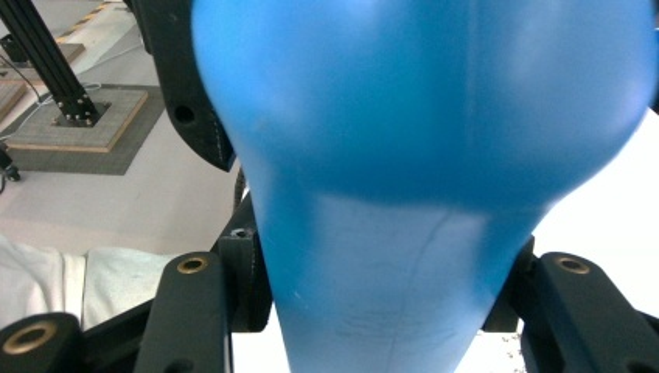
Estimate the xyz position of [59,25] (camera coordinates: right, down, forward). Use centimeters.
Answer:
(-172.4, -102.9, 215.0)

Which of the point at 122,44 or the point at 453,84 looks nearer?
the point at 453,84

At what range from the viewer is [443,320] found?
0.068m

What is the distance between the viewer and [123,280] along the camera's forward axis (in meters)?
0.410

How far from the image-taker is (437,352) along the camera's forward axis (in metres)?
0.078

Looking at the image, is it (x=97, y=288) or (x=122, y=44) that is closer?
(x=97, y=288)

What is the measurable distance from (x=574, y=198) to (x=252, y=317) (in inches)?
15.88

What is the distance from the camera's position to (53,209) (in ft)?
3.873

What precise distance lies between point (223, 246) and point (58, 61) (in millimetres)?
1664

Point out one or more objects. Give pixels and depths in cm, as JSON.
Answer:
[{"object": "blue bottle", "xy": [420, 117], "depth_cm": 3.8}]

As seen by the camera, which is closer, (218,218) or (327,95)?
(327,95)

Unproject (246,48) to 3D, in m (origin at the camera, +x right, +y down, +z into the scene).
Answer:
(-0.009, -0.016, 0.038)

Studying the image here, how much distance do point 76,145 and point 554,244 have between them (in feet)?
5.356

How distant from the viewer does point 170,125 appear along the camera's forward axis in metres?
1.498

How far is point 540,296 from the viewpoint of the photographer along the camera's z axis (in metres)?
0.068

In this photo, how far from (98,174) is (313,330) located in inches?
59.18

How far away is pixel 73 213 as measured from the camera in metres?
1.170

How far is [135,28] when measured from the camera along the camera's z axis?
2.155 metres
